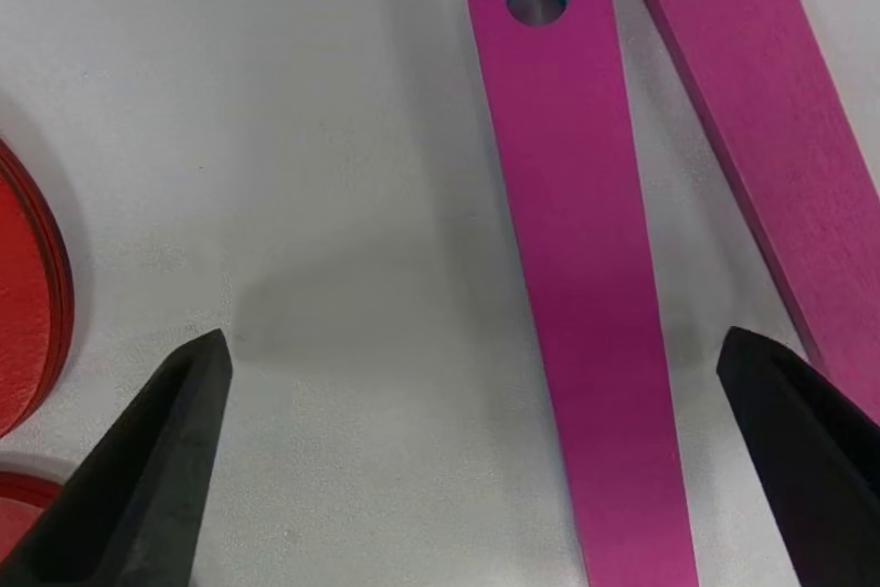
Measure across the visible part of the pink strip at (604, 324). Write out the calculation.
Actual size ≈ 2.0 cm
Opposite edges: (538, 335), (658, 316)
Size in the image = √((658 − 538)² + (335 − 316)²) = 121 px
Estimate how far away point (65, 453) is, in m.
0.139
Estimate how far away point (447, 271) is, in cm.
12.5
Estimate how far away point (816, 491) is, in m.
0.093
